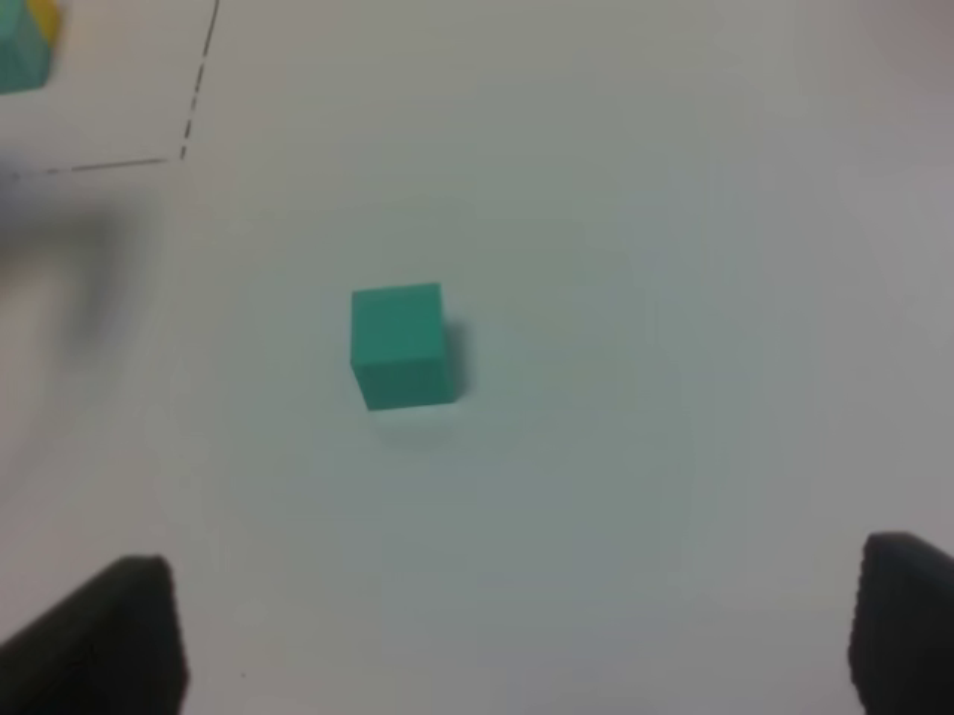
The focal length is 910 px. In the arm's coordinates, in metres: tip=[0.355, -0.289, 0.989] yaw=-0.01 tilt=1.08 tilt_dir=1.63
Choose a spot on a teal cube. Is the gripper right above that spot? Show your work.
Teal cube: at (398, 343)
Where the gripper would land: below the picture
Gap right in the picture ≈ -0.051 m
Gap up in the picture ≈ 0.199 m
Picture right, in the arm's axes = (cos(yaw), sin(yaw)) = (cos(-0.01), sin(-0.01)) = (1.000, -0.010)
Picture up, in the arm's axes = (-sin(yaw), cos(yaw)) = (0.010, 1.000)
Move = gap right × picture right + gap up × picture up = -0.051 × (1.000, -0.010) + 0.199 × (0.010, 1.000) = (-0.049, 0.200) m
Goal = tip + move = (0.355, -0.289) + (-0.049, 0.200) = (0.306, -0.089) m
Length of the move = √((-0.049)² + 0.200²) = 0.206 m
Lined up (within 0.02 m)? 0.206 ≥ 0.02, so no
